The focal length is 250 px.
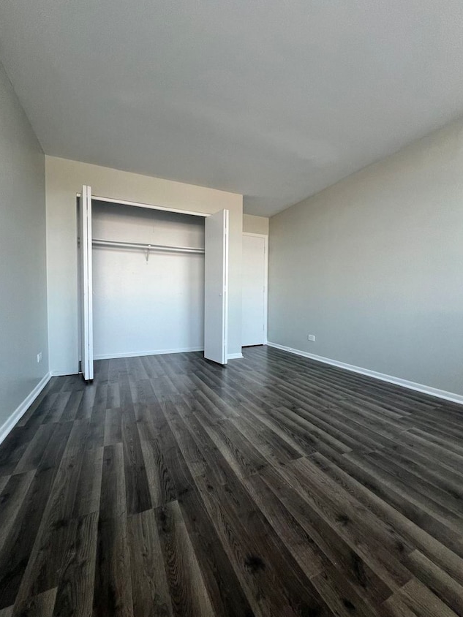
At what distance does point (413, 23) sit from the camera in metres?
1.65

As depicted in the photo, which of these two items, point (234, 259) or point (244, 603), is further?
point (234, 259)

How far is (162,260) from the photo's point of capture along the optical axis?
464 cm

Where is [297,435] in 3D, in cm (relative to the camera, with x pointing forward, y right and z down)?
(198, 52, 100)

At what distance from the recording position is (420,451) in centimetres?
181

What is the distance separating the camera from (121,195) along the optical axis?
11.9 feet

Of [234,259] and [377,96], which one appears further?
[234,259]

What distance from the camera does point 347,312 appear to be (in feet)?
12.6

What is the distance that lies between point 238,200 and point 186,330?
260 cm

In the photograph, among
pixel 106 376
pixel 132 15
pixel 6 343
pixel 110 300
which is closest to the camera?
pixel 132 15

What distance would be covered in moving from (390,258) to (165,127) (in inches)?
121

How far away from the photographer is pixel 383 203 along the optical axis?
3307 millimetres

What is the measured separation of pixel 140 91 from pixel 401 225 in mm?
3151

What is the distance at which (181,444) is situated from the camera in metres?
1.83

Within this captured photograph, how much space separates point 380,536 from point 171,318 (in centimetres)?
415

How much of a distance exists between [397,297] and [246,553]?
315cm

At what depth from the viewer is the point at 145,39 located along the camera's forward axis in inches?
69.5

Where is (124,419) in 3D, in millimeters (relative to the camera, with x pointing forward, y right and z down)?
(2183, -930, 971)

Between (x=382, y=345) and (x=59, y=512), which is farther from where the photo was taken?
(x=382, y=345)

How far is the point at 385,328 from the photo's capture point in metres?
3.32

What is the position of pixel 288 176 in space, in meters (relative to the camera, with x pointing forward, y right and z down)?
(3.77, 0.85, -1.97)

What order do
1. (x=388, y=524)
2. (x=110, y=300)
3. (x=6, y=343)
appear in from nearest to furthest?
(x=388, y=524) → (x=6, y=343) → (x=110, y=300)

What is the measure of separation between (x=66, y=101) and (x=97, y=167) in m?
1.22
